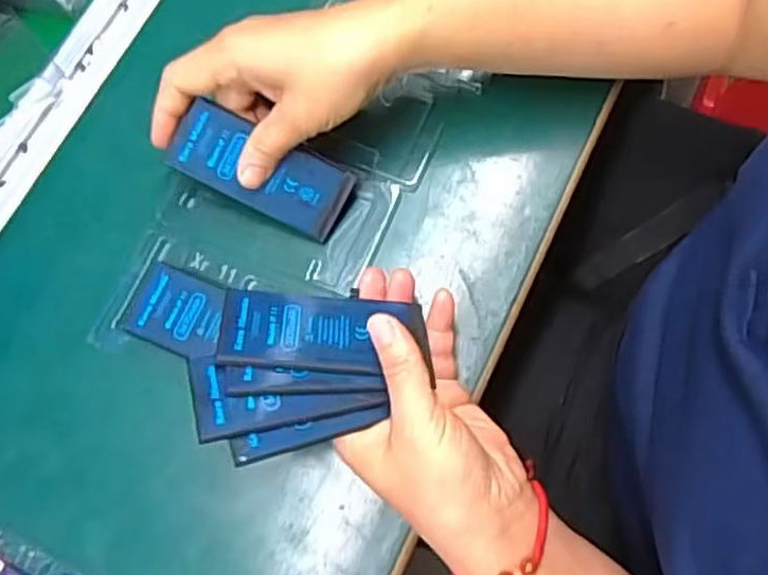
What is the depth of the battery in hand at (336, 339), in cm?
36.2
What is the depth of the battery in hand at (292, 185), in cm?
41.0
